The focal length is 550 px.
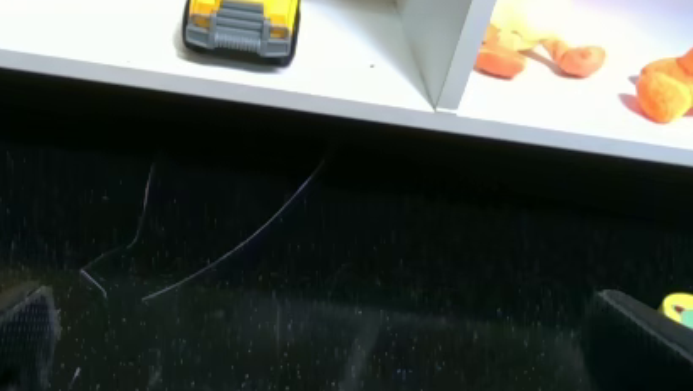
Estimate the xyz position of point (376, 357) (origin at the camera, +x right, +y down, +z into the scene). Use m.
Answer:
(0.014, 0.081, 0.283)

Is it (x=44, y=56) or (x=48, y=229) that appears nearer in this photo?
(x=44, y=56)

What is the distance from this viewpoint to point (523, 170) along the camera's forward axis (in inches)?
17.32

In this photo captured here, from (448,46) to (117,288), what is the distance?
0.215 m

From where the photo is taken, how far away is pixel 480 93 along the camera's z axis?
0.332 m

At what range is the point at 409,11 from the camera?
0.380 m

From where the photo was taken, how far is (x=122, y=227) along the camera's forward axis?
1.017ft

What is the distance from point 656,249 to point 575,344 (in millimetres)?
138

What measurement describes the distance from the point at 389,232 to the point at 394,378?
10.8 centimetres

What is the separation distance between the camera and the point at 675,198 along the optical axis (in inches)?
18.80

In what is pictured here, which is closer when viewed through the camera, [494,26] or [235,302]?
[235,302]

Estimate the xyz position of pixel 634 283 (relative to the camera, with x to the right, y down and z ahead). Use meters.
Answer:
(0.184, 0.056, 0.378)

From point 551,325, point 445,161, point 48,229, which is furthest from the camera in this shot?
point 445,161

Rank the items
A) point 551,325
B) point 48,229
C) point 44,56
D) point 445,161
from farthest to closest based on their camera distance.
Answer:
point 445,161
point 551,325
point 48,229
point 44,56

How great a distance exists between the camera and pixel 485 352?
30.4cm

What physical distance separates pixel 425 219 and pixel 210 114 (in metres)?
0.183

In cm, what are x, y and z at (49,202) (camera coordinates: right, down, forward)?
(-17.8, 0.5, 31.2)

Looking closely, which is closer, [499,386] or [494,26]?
[499,386]

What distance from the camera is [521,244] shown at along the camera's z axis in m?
0.384

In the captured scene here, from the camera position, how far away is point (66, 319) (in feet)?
0.838

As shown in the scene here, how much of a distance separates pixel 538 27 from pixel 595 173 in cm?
16.3

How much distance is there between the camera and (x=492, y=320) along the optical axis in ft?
1.059

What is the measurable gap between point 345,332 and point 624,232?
24.5cm
